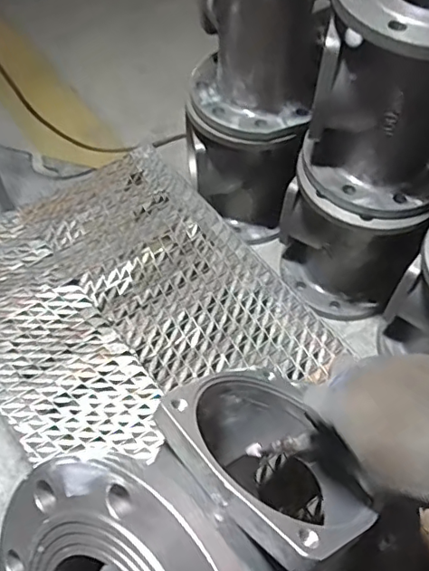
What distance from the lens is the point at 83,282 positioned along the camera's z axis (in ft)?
2.401

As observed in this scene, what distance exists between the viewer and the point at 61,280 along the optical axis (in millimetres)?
730

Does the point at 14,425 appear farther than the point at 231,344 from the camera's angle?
No

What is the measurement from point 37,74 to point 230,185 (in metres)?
0.510

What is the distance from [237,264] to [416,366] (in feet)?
1.453

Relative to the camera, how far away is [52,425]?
613mm

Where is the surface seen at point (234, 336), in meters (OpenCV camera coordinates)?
(0.027, 0.067, 0.695)

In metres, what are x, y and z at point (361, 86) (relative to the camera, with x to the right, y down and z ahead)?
(0.174, -0.234, 0.643)

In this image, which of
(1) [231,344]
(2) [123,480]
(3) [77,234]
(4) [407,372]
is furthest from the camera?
(3) [77,234]

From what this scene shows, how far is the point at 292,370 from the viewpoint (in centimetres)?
66.8

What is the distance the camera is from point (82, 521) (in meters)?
0.305

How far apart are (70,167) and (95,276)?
18.03 inches

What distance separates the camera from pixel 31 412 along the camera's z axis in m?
0.619

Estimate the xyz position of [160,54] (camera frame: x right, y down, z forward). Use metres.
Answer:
(-0.138, -0.591, 1.411)

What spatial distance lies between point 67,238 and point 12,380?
0.741 feet

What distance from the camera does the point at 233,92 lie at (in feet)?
2.665

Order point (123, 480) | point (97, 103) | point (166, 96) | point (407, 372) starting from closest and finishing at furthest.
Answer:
1. point (123, 480)
2. point (407, 372)
3. point (97, 103)
4. point (166, 96)

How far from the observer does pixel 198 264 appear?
0.757 meters

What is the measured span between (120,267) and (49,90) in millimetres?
592

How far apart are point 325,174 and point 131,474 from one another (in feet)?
1.875

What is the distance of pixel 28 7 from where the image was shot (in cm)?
156.7

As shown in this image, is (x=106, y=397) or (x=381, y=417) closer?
(x=381, y=417)

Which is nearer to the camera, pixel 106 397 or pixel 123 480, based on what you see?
pixel 123 480
